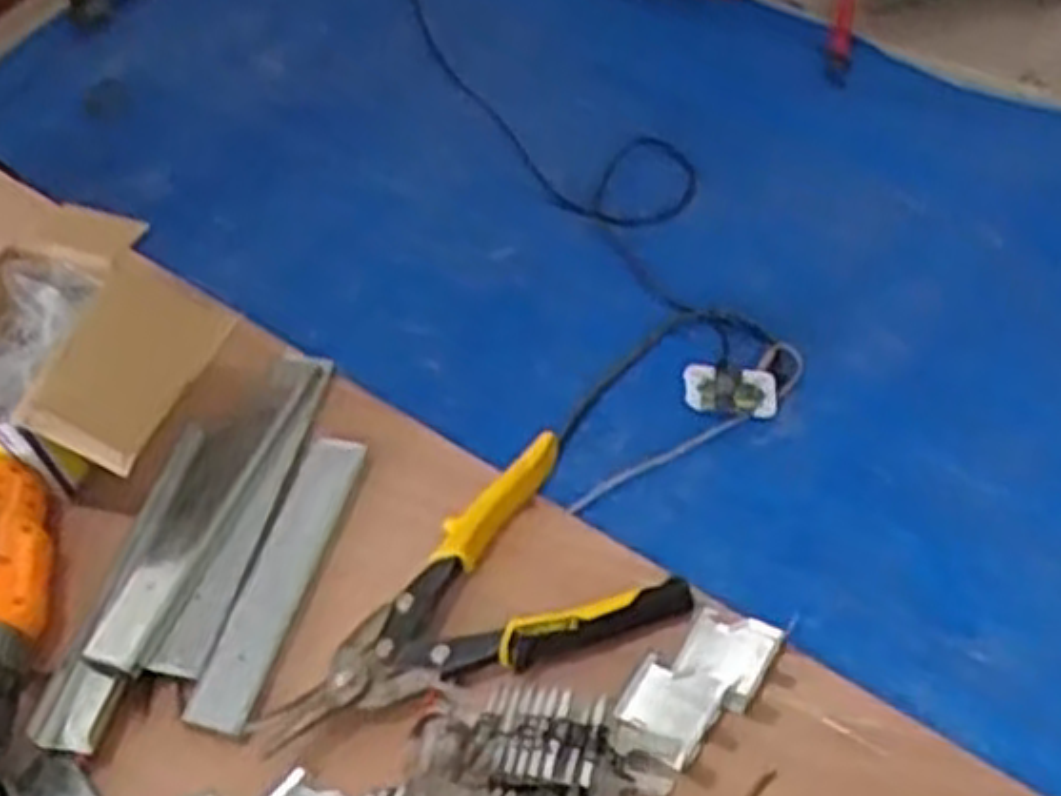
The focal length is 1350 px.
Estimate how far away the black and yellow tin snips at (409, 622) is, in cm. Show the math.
Edge pixels: (256, 726), (556, 463)
True span ≈ 22.6 cm
Span in pixels = √((556 - 256)² + (726 - 463)²) = 399 px
Distance from the camera = focal length · true span / span in pixels = 1350 · 22.6 / 399 = 76.5 cm
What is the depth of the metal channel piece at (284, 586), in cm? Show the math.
Edge pixels: (350, 441), (207, 731)
True span ≈ 19.1 cm
Span in pixels = √((350 - 207)² + (731 - 441)²) = 323 px
Distance from the camera = focal length · true span / span in pixels = 1350 · 19.1 / 323 = 79.8 cm
